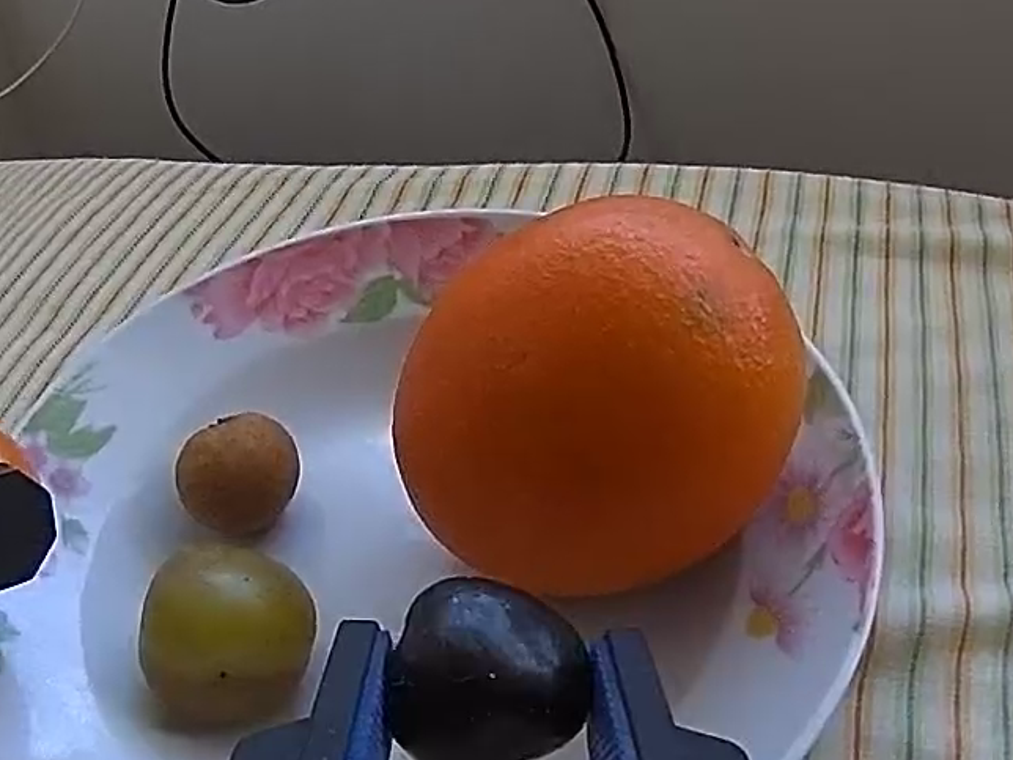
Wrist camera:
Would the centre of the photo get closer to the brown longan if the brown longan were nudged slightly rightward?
yes
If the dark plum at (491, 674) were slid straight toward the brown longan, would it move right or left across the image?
left
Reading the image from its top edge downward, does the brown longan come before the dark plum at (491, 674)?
yes
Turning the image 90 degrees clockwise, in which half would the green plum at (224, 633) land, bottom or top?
top
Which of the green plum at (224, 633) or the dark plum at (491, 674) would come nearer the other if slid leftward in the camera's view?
the dark plum
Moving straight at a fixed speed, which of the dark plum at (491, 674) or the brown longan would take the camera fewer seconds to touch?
the dark plum
